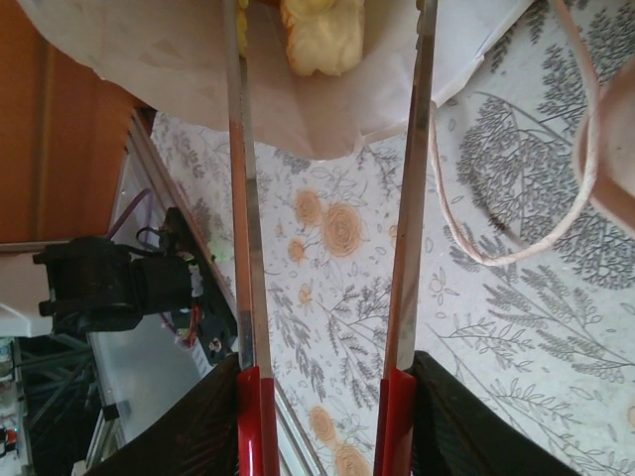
Estimate the camera's range to the spot at column 72, row 279. Measure in centimeters. roughly 34.5 cm
How far is the spot at column 163, row 170 beyond the spot at column 568, row 214 as seen from the camera in centimeters? roughly 35.4 cm
Find the depth of the spot at column 595, row 402. Measure in centimeters. roughly 17.0 cm
Which is further off, the spot at column 573, row 155 or the spot at column 375, row 277? the spot at column 375, row 277
